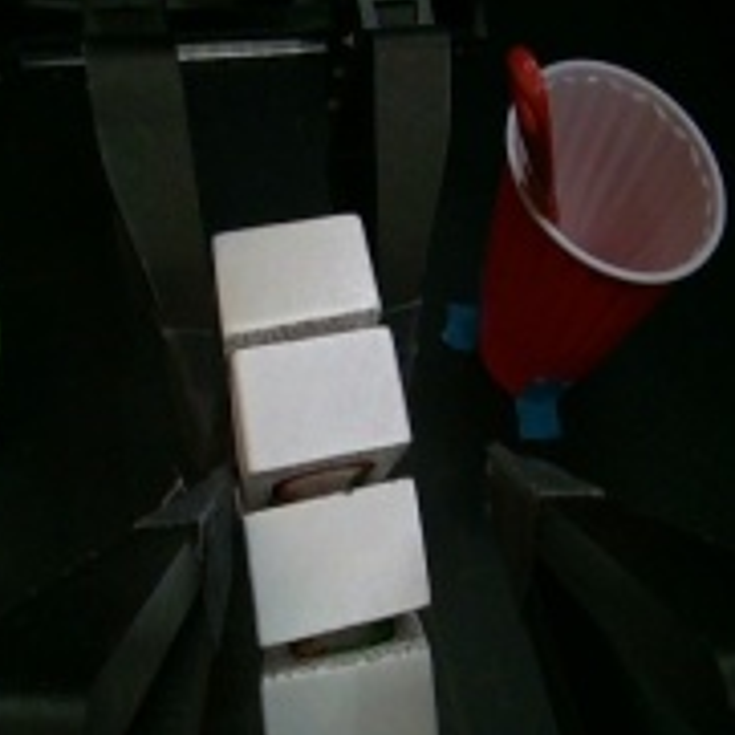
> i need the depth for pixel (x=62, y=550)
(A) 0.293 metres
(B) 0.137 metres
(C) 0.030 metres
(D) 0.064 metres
A
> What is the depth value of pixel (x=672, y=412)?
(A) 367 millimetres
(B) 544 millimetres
A
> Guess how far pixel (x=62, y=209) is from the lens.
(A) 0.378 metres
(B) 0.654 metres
A
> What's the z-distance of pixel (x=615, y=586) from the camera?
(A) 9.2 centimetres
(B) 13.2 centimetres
A
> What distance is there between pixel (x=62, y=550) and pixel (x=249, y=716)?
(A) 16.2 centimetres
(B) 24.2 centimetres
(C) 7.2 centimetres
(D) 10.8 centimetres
D
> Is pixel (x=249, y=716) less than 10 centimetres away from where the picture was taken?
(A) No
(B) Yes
A
